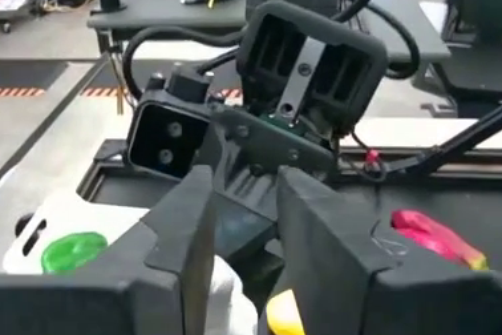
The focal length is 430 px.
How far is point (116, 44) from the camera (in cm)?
109.4
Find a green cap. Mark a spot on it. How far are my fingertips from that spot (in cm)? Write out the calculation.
Where the fingertips would meet: at (246, 184), depth ≈ 11.0 cm
Green cap: at (77, 246), depth ≈ 50.4 cm
Ahead = object depth - fingertip depth = 50.4 - 11.0 = 39.4 cm
Right of the fingertips ≈ -16.2 cm
Down from the fingertips ≈ 14.2 cm
Distance = √(ahead² + right² + down²) = √(39.4² + (-16.2)² + 14.2²) = 44.9 cm
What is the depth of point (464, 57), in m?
1.55
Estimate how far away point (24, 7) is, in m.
4.33
